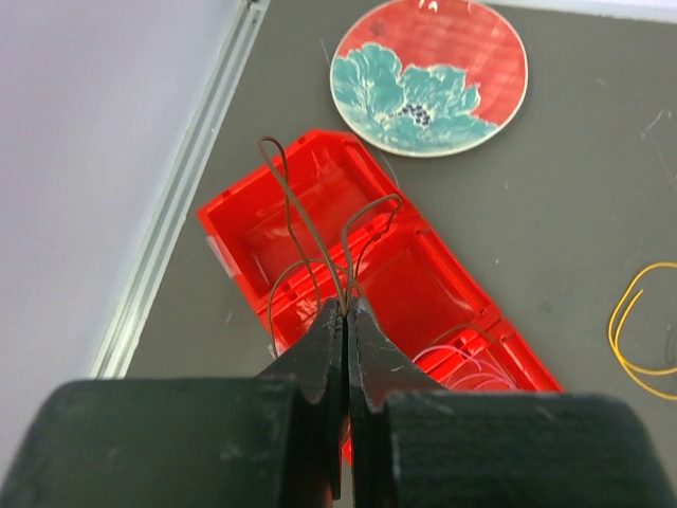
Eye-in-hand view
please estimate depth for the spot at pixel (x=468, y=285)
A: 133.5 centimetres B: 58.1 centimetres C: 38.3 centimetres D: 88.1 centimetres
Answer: C
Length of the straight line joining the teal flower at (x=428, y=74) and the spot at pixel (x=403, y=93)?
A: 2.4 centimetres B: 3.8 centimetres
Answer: B
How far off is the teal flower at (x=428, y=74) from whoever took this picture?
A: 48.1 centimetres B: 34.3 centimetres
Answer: A
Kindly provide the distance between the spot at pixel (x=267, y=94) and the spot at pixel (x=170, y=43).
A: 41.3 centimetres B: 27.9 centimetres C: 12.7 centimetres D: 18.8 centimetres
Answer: C
